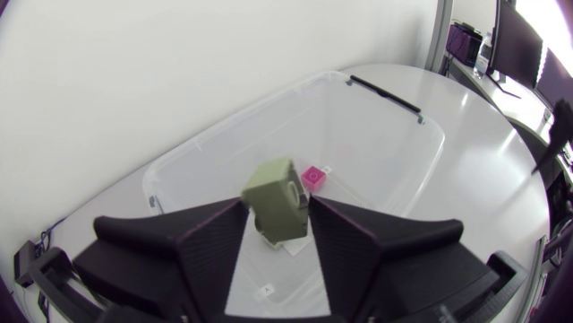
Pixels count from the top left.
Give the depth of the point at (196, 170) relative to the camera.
About 20.5 centimeters
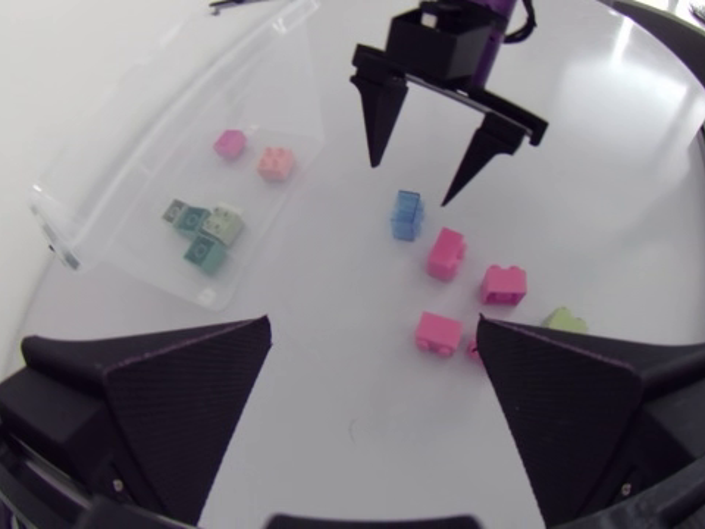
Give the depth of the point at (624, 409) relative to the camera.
About 3.8 centimeters
